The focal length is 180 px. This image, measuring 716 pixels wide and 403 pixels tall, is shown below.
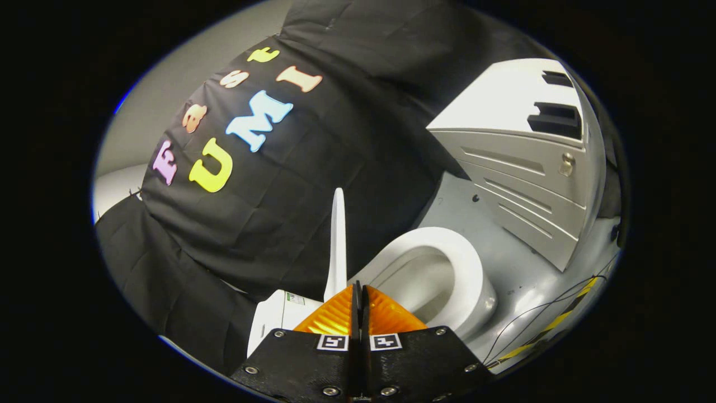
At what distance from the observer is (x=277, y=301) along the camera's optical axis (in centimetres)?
44.3

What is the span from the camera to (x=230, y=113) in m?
0.722

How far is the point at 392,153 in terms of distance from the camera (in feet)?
3.452

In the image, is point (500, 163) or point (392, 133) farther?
point (392, 133)

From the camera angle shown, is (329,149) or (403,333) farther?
(329,149)

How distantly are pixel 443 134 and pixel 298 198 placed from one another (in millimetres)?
806

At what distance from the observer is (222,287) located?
80.9cm

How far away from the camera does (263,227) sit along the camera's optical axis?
0.916 metres

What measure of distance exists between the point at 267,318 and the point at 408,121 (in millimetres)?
1251

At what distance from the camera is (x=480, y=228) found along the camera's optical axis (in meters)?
0.733

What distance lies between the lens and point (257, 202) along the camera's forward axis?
2.899 feet

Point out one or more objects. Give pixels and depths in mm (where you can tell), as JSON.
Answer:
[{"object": "yellow-black striped strip", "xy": [560, 319]}, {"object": "seat ring", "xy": [464, 252]}, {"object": "grey cabinet", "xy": [520, 185], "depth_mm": 266}, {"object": "grey floor", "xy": [503, 263], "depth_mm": 537}, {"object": "white tank", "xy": [276, 315], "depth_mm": 375}, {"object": "open bowl", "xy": [425, 285]}]

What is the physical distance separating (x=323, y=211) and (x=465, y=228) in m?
0.756

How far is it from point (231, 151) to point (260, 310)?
3.011 ft

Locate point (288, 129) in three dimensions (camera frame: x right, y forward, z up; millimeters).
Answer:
(-413, 854, 500)

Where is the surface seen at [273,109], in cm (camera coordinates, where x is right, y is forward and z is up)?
(-51.6, 80.1, 64.2)

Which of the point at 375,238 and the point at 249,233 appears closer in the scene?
the point at 249,233

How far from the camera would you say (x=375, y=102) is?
35.52 inches
